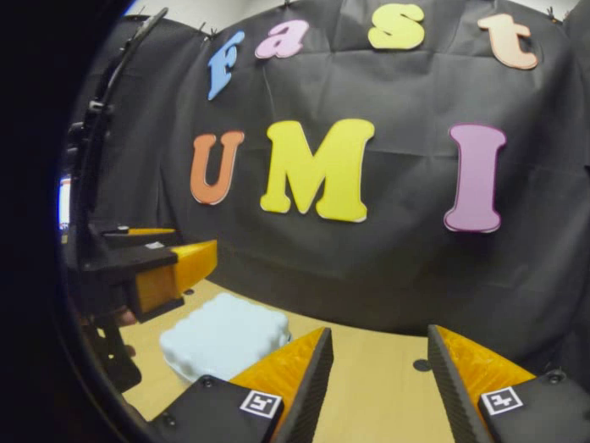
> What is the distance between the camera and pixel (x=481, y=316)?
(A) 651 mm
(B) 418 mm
A
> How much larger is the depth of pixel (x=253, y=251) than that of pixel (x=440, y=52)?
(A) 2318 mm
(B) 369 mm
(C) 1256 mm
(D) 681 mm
B
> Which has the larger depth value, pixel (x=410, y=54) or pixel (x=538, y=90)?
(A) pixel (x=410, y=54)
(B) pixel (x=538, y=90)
A
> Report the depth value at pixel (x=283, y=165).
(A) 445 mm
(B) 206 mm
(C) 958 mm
C
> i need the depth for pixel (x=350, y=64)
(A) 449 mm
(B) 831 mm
B
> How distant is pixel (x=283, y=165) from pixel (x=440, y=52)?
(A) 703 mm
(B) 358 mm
A
